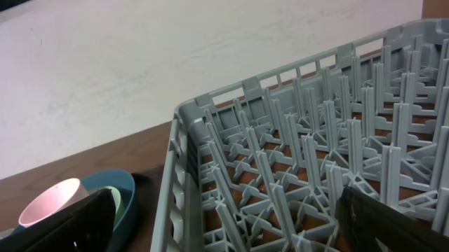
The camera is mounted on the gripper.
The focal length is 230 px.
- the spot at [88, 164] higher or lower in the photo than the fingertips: Higher
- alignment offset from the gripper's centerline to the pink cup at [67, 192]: Left: 22.1 cm, down: 14.8 cm
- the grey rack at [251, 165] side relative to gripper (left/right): Right
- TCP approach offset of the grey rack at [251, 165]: 23.2 cm
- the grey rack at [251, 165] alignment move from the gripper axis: Right: 4.5 cm, down: 13.8 cm
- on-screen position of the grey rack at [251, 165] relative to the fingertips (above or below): Above
